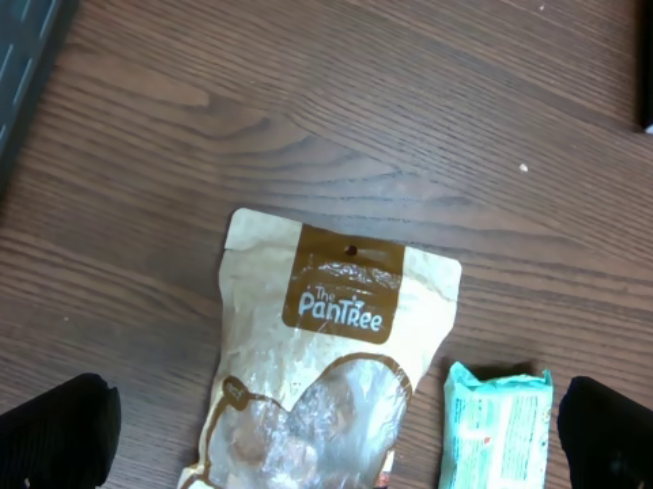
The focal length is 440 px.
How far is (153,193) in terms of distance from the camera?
0.280 meters

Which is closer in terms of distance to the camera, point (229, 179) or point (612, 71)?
point (229, 179)

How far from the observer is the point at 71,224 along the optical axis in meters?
0.275

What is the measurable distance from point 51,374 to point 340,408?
186 mm

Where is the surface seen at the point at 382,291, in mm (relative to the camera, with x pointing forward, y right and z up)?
(277, 35, -29)

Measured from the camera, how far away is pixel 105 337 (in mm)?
282

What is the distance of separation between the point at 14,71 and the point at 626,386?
1.477 ft

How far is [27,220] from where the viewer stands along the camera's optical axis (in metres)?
0.271

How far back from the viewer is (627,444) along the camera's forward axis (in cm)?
7.3

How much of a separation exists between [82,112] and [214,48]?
0.091 m

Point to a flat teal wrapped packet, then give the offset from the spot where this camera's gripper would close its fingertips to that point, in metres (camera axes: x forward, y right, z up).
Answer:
(497, 421), offset (0.194, 0.113, -0.083)

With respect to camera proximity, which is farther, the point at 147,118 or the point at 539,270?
the point at 539,270

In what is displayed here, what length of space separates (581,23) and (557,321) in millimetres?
214

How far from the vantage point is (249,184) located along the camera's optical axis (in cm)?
28.7

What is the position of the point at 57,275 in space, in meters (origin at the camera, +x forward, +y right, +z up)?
(0.276, -0.169, -0.019)

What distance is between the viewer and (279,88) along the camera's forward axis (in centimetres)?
28.6

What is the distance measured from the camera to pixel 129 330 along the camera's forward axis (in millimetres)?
284

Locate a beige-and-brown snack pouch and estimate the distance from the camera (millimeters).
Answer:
[331,355], 268 millimeters

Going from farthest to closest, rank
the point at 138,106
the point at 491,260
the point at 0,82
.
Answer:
the point at 491,260 > the point at 138,106 > the point at 0,82
